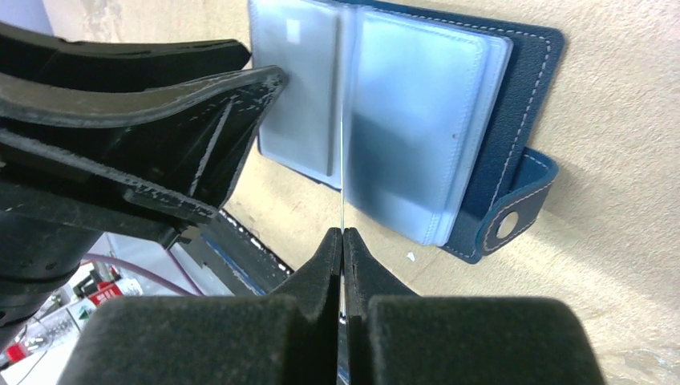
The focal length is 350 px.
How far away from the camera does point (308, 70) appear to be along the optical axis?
17.4 centimetres

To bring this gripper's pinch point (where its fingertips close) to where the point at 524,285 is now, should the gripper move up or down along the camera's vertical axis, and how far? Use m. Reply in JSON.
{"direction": "down", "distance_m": 0.025}

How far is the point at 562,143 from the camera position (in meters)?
0.124

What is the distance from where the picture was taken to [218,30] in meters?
0.229

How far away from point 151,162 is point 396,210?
112mm

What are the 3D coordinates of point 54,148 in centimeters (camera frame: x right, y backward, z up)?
(-9.0, -10.5, 1.5)

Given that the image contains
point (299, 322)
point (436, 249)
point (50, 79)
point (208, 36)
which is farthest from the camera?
point (208, 36)

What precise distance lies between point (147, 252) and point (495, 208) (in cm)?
57.2

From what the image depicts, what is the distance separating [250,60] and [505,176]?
0.497 feet

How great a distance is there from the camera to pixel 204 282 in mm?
450

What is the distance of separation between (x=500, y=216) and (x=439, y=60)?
0.062 metres

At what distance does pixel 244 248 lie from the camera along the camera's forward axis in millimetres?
334

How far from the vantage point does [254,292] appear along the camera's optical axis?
0.348 meters

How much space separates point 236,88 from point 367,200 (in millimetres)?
84

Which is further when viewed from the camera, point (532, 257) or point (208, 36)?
point (208, 36)

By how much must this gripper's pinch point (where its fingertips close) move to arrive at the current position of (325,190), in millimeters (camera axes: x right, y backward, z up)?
(-12, -75, 20)

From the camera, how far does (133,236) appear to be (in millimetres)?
146

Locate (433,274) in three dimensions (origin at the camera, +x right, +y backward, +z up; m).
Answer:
(0.048, -0.191, -0.042)

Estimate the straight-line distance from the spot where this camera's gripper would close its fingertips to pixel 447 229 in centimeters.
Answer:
4.9

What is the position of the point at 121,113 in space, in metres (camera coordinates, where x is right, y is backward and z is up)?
(-0.075, -0.114, 0.028)

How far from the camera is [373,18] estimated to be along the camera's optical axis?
0.139 metres

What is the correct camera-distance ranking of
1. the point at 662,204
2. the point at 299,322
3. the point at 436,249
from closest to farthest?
the point at 299,322, the point at 662,204, the point at 436,249

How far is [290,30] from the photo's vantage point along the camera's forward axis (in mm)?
169

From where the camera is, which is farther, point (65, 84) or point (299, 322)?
point (65, 84)

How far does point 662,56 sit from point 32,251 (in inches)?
8.62

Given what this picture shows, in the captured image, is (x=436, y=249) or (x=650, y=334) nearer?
(x=650, y=334)

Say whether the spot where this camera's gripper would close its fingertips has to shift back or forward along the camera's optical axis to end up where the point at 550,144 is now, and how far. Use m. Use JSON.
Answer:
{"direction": "back", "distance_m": 0.023}
